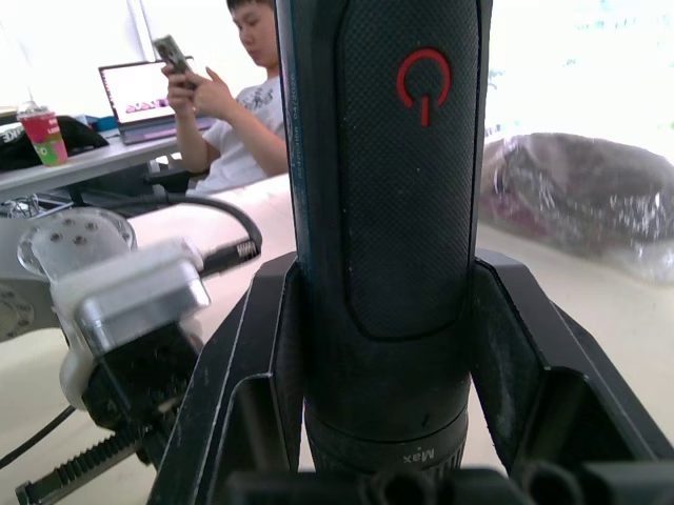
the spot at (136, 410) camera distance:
6.1 inches
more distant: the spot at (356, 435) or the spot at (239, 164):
the spot at (239, 164)
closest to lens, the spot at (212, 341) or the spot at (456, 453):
the spot at (212, 341)
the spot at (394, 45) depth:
2.4 inches
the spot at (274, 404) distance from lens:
2.4 inches
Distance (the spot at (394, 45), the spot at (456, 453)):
3.3 inches
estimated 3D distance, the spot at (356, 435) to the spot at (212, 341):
1.5 inches
